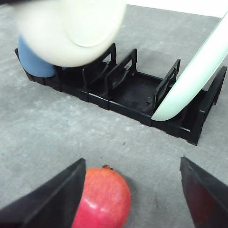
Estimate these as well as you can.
farther item, pixel [80, 22] vs the rack near [128, 90]: the rack near [128, 90]
the pomegranate near [102, 197] distance to camera: 232 millimeters
farther item, pixel [187, 152] vs pixel [111, 82]: pixel [111, 82]
pixel [87, 64] camera range: 396 millimeters
measured depth of pixel [69, 126]: 401 millimeters
range offset pixel [222, 90] behind pixel [120, 20]: 108 millimeters
3D distance between the rack near [128, 90] and the pomegranate near [102, 197]: 254 millimeters
